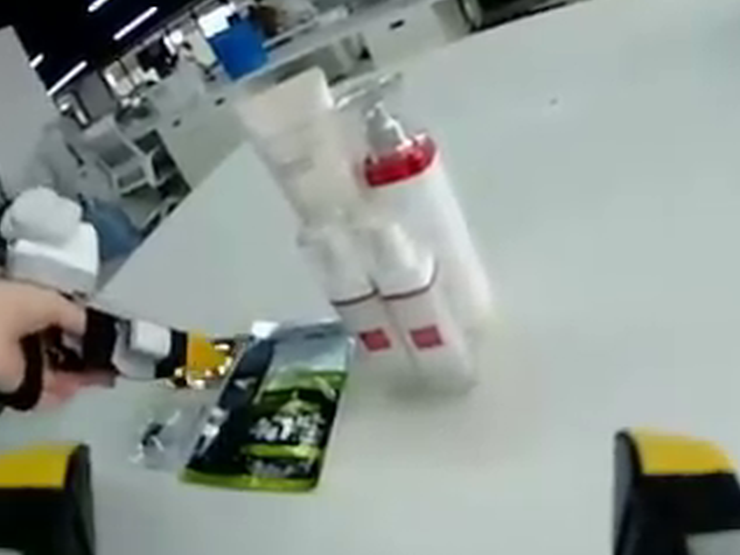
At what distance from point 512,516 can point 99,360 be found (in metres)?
0.27

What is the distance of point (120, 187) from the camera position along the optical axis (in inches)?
133.31

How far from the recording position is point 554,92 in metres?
0.56

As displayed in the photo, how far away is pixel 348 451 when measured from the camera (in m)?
0.28

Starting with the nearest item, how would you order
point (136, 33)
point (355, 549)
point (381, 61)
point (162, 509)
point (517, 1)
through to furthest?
1. point (355, 549)
2. point (162, 509)
3. point (381, 61)
4. point (517, 1)
5. point (136, 33)

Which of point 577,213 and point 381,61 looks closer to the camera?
point 577,213

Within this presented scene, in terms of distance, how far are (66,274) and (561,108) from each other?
1.714ft

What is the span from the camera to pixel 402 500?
23.5 cm

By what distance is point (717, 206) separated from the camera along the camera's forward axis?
0.923ft

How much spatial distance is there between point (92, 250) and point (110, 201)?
366.9 centimetres

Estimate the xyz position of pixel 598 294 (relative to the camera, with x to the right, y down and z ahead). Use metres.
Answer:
(0.143, 0.013, 0.283)

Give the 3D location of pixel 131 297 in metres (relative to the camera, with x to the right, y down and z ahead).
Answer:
(-0.332, 0.034, 0.630)

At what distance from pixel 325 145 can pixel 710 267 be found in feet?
0.81

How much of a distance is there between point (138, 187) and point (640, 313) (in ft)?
12.24

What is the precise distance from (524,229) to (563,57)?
446mm

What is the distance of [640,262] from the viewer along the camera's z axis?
0.28 meters

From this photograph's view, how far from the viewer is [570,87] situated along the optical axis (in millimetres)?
549

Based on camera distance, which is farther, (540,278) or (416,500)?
(540,278)

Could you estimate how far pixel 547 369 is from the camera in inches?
10.26

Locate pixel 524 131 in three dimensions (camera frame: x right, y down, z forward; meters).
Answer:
(0.172, -0.158, 0.506)

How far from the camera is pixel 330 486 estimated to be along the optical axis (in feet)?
0.85

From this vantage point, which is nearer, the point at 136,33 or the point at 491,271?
the point at 491,271

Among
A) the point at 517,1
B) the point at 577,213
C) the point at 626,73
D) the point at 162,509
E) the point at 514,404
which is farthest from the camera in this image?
the point at 517,1
